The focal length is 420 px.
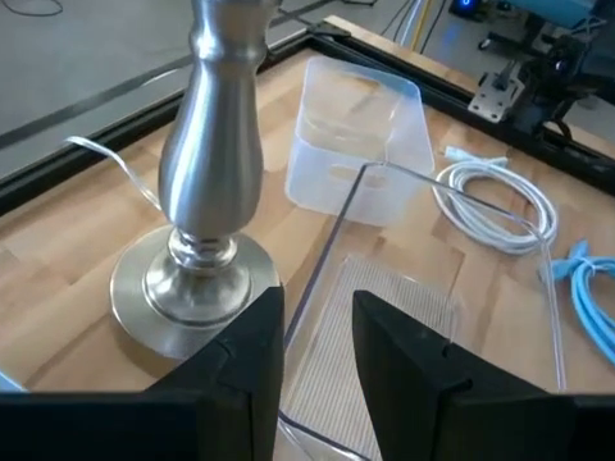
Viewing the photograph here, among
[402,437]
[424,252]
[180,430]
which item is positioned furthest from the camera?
[424,252]

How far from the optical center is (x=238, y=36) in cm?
16.6

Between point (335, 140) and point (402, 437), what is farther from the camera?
point (335, 140)

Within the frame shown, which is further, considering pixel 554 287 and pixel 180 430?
pixel 554 287

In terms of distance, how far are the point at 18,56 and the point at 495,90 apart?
2263 mm

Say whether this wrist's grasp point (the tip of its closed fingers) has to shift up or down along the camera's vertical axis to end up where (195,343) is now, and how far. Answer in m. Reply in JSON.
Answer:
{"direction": "down", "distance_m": 0.056}

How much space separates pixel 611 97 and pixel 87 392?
1017mm

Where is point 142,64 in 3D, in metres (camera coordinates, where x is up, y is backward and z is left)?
(0.899, -2.189, 0.893)

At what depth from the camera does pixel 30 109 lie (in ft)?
5.69

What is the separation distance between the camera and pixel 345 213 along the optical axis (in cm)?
43.2

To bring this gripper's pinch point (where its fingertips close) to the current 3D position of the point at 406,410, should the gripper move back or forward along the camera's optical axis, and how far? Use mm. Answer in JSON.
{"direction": "back", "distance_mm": 38}

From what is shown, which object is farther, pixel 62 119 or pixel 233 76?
pixel 62 119

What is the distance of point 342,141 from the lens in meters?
0.54

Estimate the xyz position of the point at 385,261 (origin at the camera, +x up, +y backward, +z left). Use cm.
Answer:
(-3.1, -41.8, -7.6)

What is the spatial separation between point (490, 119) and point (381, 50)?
230 mm

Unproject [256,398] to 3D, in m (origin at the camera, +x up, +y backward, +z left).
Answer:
(-0.026, -0.063, 0.008)

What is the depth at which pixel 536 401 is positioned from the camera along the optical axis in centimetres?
4.2

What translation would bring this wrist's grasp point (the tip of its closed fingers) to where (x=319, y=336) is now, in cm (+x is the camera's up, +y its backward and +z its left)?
(-6.7, -23.2, -0.6)

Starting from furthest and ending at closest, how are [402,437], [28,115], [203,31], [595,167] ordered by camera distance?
[28,115] > [595,167] > [203,31] > [402,437]

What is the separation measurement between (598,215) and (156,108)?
585mm

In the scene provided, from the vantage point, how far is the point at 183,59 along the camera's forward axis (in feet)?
7.62

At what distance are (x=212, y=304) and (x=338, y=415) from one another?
0.405 ft

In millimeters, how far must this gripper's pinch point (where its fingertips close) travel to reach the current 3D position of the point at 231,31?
117

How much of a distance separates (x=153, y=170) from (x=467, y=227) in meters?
0.35

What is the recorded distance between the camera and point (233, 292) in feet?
0.96

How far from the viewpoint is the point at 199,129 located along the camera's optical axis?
19.6cm

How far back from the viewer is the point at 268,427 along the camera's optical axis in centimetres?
7.7
